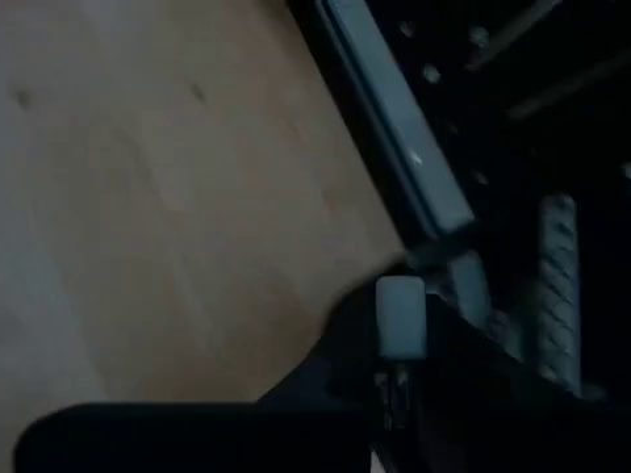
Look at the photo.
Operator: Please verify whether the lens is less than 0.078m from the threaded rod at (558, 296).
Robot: no
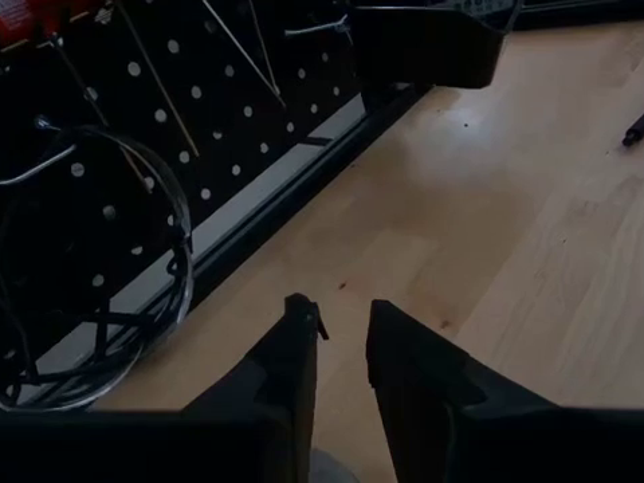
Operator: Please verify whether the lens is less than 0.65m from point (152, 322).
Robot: yes
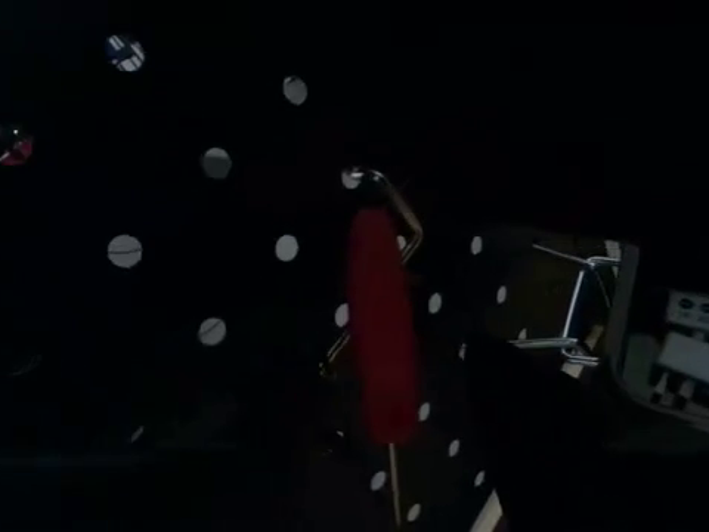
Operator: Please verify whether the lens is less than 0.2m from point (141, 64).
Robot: yes
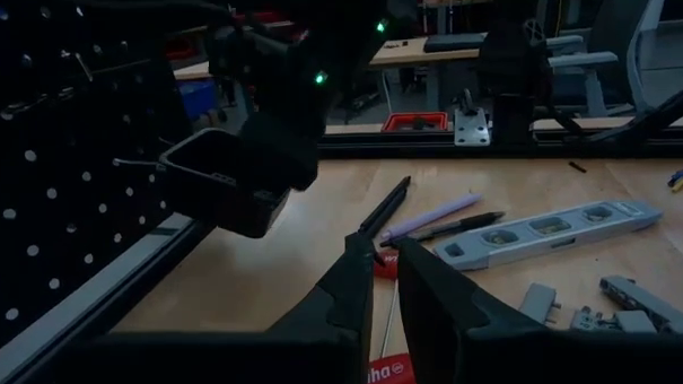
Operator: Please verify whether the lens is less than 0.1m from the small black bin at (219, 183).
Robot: no
